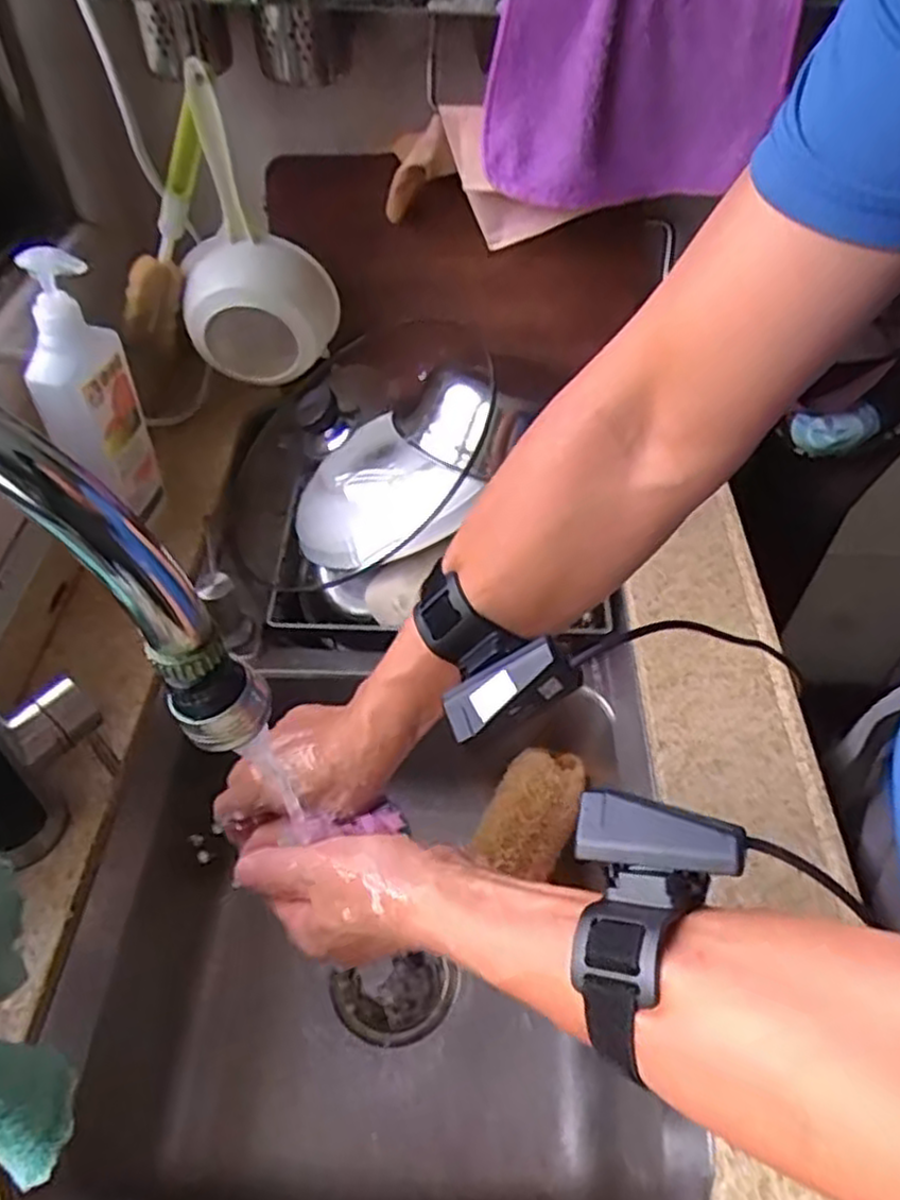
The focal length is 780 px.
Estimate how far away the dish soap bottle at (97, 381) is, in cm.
59.6
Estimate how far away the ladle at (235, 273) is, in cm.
67.2
